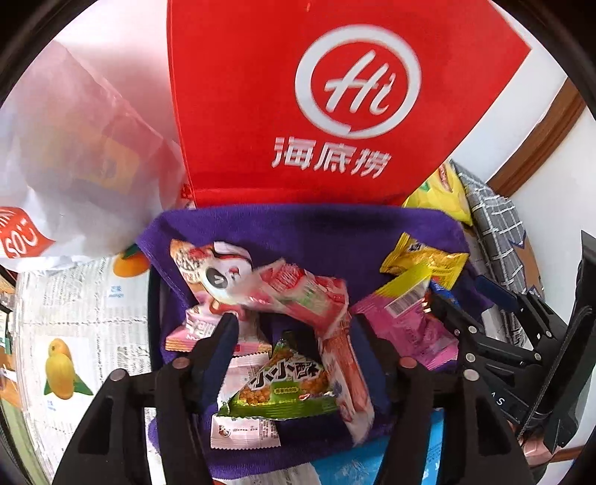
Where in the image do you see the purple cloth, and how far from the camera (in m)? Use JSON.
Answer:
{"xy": [335, 239], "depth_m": 0.230}

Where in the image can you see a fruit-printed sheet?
[75,336]

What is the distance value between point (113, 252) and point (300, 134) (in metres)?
0.193

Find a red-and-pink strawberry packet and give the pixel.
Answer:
(306, 295)

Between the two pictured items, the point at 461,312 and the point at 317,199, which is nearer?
the point at 461,312

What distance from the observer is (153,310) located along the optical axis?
0.143 meters

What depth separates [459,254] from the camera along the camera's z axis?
0.183 metres

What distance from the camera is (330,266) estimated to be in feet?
0.714

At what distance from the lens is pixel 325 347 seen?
127 mm

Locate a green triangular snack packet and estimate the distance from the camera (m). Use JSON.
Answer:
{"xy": [283, 388], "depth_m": 0.114}

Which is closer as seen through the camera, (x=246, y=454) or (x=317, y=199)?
(x=246, y=454)

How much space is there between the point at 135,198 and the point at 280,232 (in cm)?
13.4

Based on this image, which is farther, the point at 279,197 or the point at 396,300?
the point at 279,197

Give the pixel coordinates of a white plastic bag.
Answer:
[75, 164]

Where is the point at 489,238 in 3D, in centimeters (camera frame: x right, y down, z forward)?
(30.3, -3.3, 25.9)

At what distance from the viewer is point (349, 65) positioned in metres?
0.092

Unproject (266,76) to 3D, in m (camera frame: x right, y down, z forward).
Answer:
(-0.015, -0.100, 0.096)

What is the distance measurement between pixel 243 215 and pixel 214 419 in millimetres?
165

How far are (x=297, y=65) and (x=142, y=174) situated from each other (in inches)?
5.54

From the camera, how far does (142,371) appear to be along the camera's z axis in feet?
0.474

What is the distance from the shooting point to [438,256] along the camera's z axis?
7.63 inches

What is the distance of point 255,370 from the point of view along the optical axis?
0.494ft
